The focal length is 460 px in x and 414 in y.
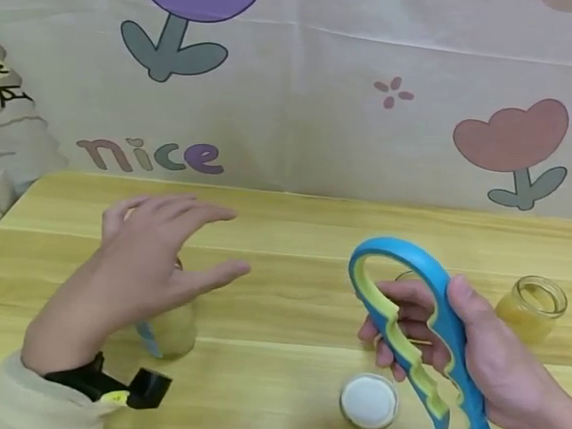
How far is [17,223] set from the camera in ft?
2.137

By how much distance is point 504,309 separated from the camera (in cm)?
44.0

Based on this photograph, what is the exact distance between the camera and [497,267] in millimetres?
615

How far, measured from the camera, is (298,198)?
71.9cm

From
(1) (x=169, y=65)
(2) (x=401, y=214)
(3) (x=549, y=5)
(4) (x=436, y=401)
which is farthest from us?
(2) (x=401, y=214)

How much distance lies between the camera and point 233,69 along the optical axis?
21.38 inches

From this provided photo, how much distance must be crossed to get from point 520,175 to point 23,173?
715 millimetres

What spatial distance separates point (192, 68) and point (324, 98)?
0.160 meters

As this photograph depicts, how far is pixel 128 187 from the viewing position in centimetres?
73.0

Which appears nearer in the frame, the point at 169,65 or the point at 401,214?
the point at 169,65

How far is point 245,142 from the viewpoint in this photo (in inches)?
25.43

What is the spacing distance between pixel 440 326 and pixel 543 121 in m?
0.409

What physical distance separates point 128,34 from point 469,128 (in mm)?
426

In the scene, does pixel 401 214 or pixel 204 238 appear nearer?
pixel 204 238

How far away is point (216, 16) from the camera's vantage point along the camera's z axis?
487 mm

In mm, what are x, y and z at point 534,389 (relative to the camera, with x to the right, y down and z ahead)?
(152, 119, 273)

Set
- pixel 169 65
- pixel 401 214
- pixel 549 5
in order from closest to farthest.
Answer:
pixel 549 5
pixel 169 65
pixel 401 214

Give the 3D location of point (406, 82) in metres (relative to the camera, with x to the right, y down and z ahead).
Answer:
(0.141, -0.173, 0.519)

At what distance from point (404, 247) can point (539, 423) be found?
0.484 ft

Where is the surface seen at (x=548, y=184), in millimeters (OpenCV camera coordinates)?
(394, -49, 649)

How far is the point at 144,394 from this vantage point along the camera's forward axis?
0.361 meters

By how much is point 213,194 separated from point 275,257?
18.0 cm
